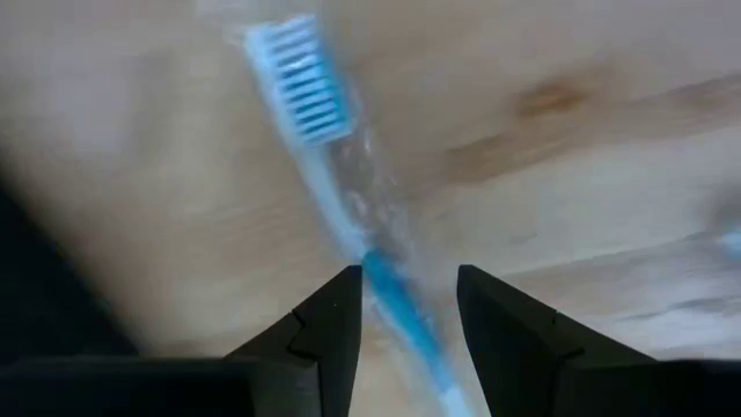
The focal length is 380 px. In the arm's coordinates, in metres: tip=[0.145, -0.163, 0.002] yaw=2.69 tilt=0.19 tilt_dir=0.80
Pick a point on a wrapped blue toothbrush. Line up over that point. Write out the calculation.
Wrapped blue toothbrush: at (346, 198)
Going straight down, the gripper lands at: (407, 244)
Error right in the picture ≈ -0.019 m
Error up in the picture ≈ 0.016 m
Picture right, in the arm's axes = (cos(yaw), sin(yaw)) = (cos(2.69), sin(2.69)) = (-0.900, 0.436)
Picture up, in the arm's axes = (-sin(yaw), cos(yaw)) = (-0.436, -0.900)
Move = error right × picture right + error up × picture up = -0.019 × (-0.900, 0.436) + 0.016 × (-0.436, -0.900) = (0.010, -0.023) m
Target = tip + move = (0.145, -0.163) + (0.010, -0.023) = (0.155, -0.186) m
Distance to move = √(0.010² + (-0.023)²) = 0.025 m
Lined up before the move (within 0.02 m)? 0.025 ≥ 0.02, so no
